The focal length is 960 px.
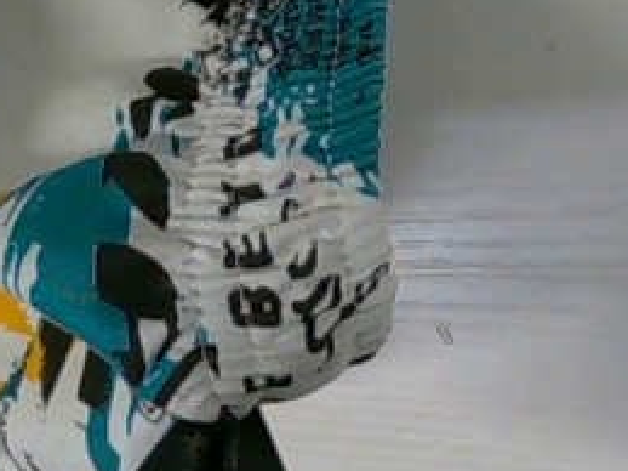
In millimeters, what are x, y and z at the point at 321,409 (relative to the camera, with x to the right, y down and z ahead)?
(2, 42, 231)

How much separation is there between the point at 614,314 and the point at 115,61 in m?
0.113

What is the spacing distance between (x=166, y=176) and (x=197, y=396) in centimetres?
3.4

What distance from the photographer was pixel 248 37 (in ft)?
0.476

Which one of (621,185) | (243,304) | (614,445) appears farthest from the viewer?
(614,445)

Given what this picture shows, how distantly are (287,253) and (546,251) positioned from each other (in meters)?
0.082

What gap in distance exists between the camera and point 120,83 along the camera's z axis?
18.7 cm

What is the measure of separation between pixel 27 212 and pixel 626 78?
0.109 meters

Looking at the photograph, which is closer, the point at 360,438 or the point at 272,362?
the point at 272,362

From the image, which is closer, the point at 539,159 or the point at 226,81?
the point at 226,81

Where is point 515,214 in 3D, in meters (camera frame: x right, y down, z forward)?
(0.040, -0.004, 0.195)

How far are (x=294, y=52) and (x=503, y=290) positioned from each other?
0.083 metres

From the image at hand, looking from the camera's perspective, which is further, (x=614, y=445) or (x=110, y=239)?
(x=614, y=445)

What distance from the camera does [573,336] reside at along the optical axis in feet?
0.662

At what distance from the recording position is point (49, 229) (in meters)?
0.145

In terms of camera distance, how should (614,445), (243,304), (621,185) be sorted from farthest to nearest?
(614,445) → (621,185) → (243,304)

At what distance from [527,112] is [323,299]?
2.90 inches

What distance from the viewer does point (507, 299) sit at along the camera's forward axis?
0.203 m

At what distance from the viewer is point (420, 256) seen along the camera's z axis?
205 millimetres

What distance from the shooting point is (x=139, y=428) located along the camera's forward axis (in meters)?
0.164

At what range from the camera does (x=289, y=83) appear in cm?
14.0

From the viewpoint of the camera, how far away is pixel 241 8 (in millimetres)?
148

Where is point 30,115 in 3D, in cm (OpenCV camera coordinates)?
(-5.4, -2.3, 18.1)
